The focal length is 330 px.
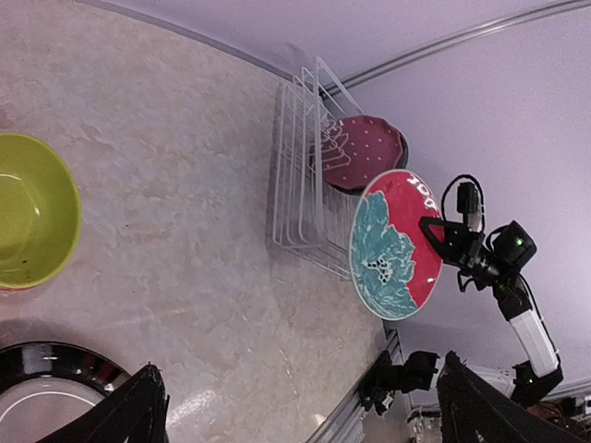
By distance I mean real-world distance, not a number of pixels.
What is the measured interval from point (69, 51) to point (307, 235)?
497mm

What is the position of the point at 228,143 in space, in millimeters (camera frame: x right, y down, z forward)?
(-106, -123, 496)

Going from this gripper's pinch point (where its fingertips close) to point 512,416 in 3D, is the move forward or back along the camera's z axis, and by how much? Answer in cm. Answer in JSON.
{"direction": "back", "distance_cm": 3.9}

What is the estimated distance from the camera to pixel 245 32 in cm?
55.5

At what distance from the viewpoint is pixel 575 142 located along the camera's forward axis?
588mm

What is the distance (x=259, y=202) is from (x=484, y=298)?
0.644m

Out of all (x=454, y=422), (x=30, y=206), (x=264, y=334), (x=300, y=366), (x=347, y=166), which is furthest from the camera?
(x=347, y=166)

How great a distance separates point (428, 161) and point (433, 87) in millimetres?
209

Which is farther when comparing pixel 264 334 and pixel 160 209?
pixel 264 334

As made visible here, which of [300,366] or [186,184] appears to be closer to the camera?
[186,184]

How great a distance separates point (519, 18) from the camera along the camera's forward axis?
60.5 centimetres

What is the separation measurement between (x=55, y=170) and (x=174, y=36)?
345 mm

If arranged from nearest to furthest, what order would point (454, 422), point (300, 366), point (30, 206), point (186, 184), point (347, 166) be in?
point (454, 422)
point (30, 206)
point (186, 184)
point (300, 366)
point (347, 166)

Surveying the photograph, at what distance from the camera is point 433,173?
31.64 inches

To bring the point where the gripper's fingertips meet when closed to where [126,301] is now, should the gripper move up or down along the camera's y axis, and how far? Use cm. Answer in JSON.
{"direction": "down", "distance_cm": 3.1}

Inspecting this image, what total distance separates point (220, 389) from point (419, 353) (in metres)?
0.507

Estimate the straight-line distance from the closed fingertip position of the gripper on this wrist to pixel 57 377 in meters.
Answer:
0.245

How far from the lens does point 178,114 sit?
42.1cm

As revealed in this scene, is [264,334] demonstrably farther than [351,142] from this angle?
No

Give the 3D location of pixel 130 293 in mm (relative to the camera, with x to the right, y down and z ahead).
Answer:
(-172, 74, 305)

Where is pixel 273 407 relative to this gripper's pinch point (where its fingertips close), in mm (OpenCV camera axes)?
(-34, 220, 330)

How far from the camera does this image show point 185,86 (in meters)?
0.442

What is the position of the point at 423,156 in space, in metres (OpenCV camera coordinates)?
(0.338, -0.175, 0.815)

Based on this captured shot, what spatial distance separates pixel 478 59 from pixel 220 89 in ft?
2.222

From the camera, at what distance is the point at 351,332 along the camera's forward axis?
2.203ft

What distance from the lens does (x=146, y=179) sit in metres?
0.356

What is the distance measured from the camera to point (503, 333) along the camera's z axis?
0.721 meters
